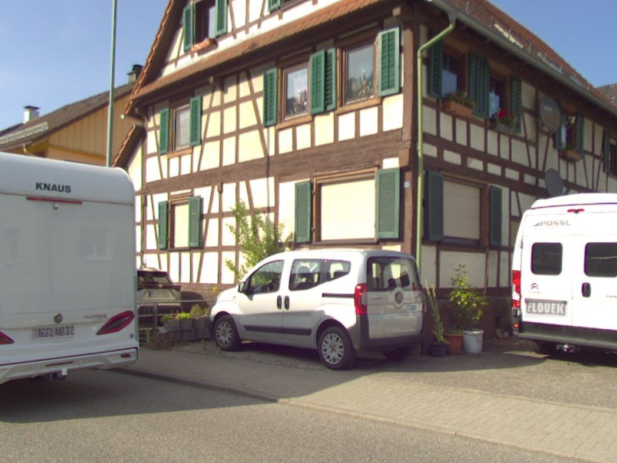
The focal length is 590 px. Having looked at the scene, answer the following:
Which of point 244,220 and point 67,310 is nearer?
point 67,310

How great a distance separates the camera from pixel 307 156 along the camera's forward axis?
11958 millimetres

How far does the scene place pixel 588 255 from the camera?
899 cm

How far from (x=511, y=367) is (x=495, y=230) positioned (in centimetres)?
376

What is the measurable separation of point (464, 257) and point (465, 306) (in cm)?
139

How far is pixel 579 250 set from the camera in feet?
29.8

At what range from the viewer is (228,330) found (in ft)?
32.2

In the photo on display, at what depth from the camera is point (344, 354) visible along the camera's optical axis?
8056 mm

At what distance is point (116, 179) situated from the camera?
239 inches

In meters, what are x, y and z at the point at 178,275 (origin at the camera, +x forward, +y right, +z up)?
(6.59, -1.48, -0.49)

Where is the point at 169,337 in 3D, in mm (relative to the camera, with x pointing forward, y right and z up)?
(6412, -1542, -1140)

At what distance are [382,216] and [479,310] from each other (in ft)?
7.66

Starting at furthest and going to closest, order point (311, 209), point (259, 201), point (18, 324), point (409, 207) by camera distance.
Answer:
point (259, 201) → point (311, 209) → point (409, 207) → point (18, 324)

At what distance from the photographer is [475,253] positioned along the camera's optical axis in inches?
462

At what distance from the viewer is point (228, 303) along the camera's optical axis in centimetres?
988

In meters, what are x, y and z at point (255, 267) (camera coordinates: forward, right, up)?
(11.61, -1.05, -0.69)

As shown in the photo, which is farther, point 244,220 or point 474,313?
point 244,220

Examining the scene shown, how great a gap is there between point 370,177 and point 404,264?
2.38 meters

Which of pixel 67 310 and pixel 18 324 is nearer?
pixel 18 324

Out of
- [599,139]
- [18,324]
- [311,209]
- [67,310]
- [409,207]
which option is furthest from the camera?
[599,139]

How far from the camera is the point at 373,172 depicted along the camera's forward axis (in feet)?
35.1

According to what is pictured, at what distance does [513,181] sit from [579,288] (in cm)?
452

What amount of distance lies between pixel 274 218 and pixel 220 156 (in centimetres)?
247
